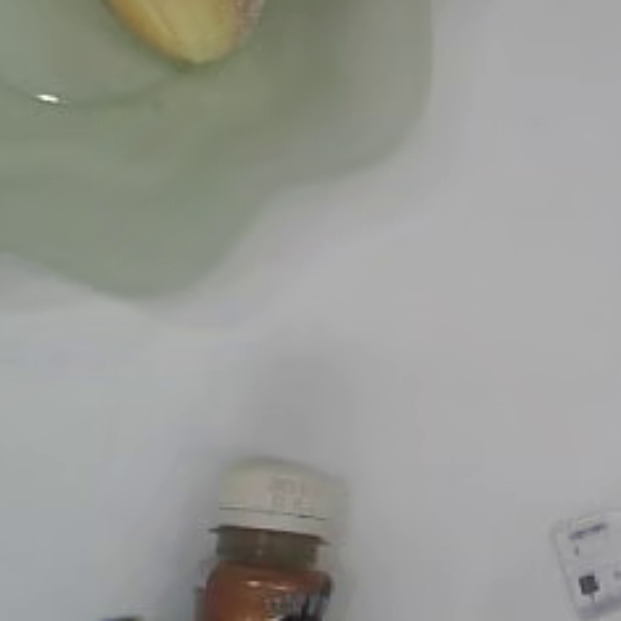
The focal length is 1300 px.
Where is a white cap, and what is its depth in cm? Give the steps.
Position in the image: (262, 492)
Edges: (220, 488), (340, 506)
Apparent span = √((340 − 220)² + (506 − 488)²) = 121 px
Real span ≈ 3.4 cm
Distance = focal length × real span / apparent span = 1300 × 3.4 / 121 = 36.5 cm
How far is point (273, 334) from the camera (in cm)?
38.8
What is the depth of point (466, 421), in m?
0.393
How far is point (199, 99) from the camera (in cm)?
38.6
